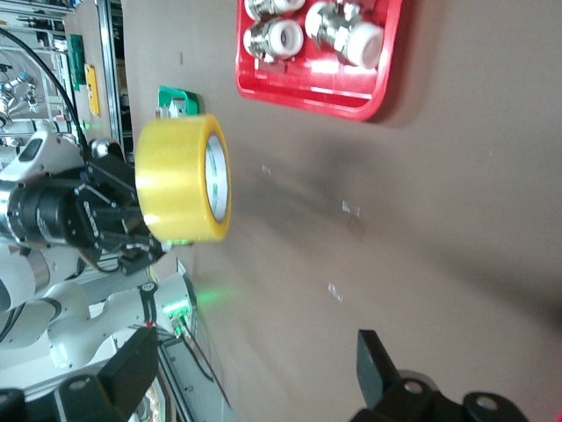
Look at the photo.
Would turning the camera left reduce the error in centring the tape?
yes
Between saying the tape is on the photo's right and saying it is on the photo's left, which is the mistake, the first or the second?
the first
